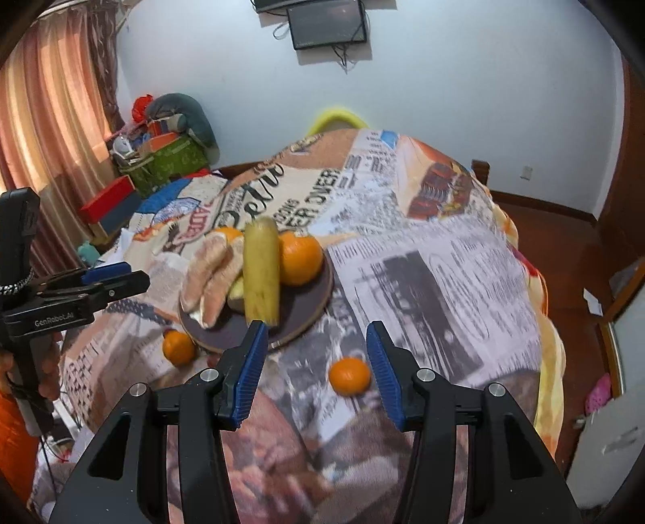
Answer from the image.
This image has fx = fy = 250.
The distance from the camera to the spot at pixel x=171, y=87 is 1.238 m.
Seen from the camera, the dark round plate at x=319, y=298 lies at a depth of 0.262 m.
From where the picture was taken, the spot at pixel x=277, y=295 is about 0.235 m away.
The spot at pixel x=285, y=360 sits 0.222 m from the camera.
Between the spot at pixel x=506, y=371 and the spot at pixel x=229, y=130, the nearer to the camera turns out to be the spot at pixel x=506, y=371.
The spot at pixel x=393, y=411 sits 0.069 m from the camera.
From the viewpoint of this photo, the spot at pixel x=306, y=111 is 1.277 m away.
